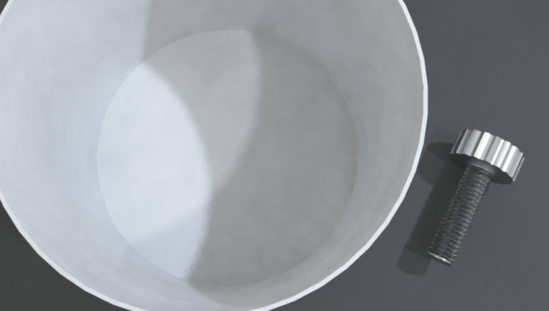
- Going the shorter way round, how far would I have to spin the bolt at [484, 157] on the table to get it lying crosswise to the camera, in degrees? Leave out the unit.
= 63
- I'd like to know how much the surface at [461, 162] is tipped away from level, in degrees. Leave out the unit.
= 90
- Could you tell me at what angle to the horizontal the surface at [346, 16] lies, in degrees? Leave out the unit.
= 87
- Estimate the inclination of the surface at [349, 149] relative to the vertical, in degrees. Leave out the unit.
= 90
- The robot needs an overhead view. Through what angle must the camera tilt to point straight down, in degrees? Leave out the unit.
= 10
